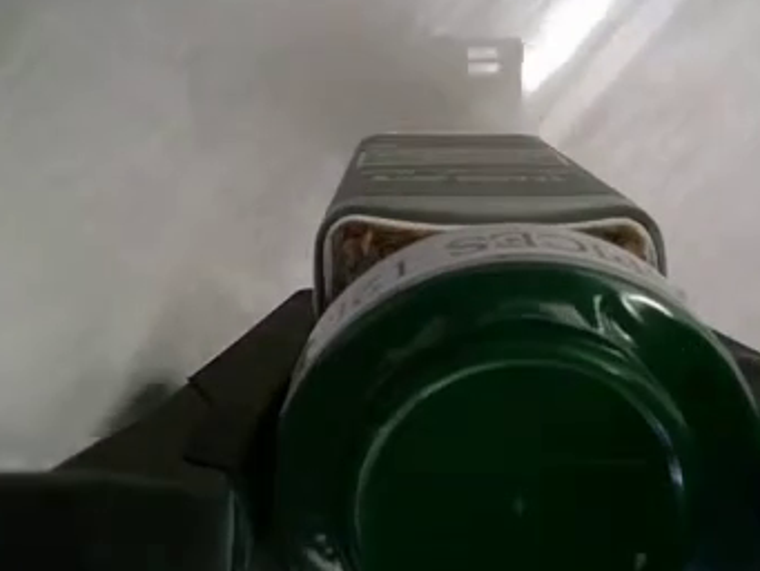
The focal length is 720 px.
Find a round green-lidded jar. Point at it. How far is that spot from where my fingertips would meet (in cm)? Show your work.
Where the fingertips would meet: pixel (476, 324), depth: about 10.9 cm
Round green-lidded jar: pixel (522, 427), depth: about 7.0 cm
Ahead = object depth - fingertip depth = 7.0 - 10.9 = -3.9 cm
Right of the fingertips: about 0.1 cm
Down from the fingertips: about 0.3 cm
Distance = sqrt(ahead^2 + right^2 + down^2) = sqrt((-3.9)^2 + 0.1^2 + 0.3^2) = 3.9 cm
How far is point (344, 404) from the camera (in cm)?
7.1
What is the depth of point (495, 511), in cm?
7.1
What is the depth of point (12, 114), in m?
0.203
